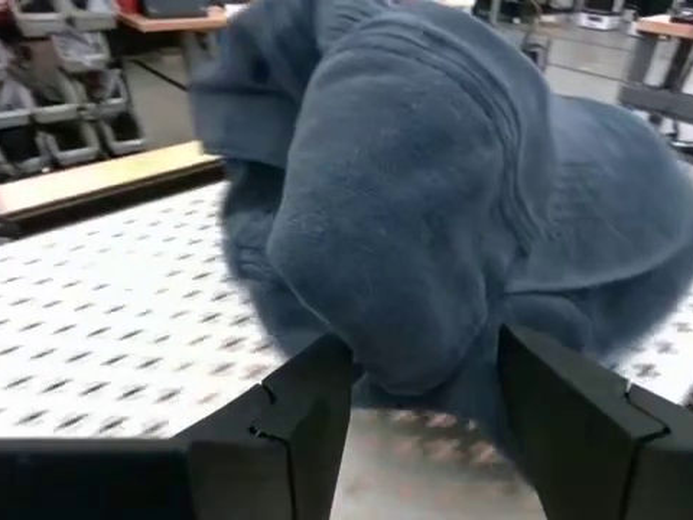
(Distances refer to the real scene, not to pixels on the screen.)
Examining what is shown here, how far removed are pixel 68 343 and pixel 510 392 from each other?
0.456ft

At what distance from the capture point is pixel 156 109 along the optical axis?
10.823 ft

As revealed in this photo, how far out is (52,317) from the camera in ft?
0.546

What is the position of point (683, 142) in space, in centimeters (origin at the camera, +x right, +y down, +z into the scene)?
(178.7, -62.5, 233.0)

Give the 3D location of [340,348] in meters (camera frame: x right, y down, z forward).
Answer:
(-0.001, 0.017, 0.090)

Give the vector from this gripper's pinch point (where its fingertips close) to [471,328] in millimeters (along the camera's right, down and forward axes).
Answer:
(9, -4, -9)

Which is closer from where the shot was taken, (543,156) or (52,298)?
(543,156)

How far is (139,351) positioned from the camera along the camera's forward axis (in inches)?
6.05

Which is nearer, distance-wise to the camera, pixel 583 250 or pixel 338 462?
pixel 338 462

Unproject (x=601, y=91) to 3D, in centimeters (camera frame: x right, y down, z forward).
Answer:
(203.2, -134.2, 355.9)

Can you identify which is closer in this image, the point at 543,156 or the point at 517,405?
the point at 517,405

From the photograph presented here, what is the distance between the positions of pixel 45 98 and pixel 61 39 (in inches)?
9.02

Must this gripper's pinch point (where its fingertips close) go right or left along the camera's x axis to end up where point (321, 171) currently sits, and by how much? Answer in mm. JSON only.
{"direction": "left", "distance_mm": 23}

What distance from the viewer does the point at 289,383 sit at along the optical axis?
7.4 centimetres

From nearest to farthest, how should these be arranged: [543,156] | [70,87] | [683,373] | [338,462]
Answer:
[338,462] → [543,156] → [683,373] → [70,87]

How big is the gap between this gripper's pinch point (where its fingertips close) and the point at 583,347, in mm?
44

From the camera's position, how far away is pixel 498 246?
10.6 centimetres

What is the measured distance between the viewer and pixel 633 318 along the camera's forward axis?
0.128 m

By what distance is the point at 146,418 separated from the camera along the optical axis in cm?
13.3

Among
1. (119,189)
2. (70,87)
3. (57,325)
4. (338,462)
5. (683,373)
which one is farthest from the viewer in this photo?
(70,87)

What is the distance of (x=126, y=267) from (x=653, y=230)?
0.188m

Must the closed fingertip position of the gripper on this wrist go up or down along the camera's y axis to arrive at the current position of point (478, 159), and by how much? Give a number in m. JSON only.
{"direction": "up", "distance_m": 0.040}

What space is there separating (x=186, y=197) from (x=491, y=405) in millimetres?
187

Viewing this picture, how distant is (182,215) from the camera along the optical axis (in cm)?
22.4

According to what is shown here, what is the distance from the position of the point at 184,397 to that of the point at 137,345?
29 mm

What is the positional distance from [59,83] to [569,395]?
213.5 cm

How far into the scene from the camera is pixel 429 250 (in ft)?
0.308
